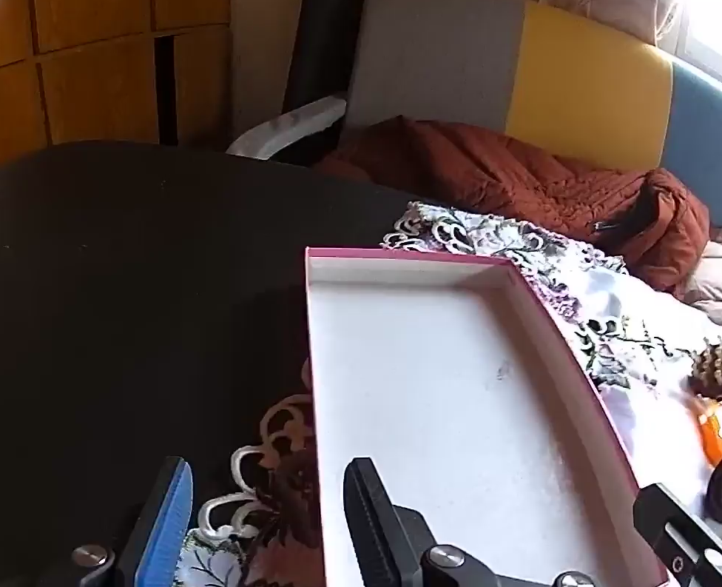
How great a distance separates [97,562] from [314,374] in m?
0.192

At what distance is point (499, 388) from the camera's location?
1.008 feet

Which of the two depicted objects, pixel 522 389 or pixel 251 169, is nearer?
pixel 522 389

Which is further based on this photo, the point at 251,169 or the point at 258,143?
the point at 258,143

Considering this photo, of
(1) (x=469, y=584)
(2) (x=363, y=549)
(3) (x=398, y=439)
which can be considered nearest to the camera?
(1) (x=469, y=584)

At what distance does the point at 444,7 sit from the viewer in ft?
3.004

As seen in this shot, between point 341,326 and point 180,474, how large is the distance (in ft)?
0.795

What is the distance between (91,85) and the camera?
82.9 centimetres

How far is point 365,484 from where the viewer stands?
0.099m

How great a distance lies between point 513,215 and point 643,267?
0.258m

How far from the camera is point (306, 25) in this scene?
1071 millimetres

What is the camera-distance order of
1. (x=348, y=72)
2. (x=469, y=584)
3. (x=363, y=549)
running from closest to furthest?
(x=469, y=584) → (x=363, y=549) → (x=348, y=72)

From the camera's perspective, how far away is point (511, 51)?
2.947ft

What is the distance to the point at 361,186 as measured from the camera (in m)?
0.571

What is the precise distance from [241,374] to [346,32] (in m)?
1.058

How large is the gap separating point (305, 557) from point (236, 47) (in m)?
1.537

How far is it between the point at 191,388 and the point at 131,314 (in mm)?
96

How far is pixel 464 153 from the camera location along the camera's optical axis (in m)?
0.812

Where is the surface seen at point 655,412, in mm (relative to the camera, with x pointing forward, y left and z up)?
(317, -254, -87)

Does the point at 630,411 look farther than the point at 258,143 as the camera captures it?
No

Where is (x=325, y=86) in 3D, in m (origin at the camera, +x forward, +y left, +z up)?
(1.111, 0.070, 0.544)

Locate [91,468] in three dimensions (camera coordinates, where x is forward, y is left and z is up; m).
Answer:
(0.208, 0.149, -0.098)

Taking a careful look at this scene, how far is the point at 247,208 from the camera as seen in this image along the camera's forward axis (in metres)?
0.482
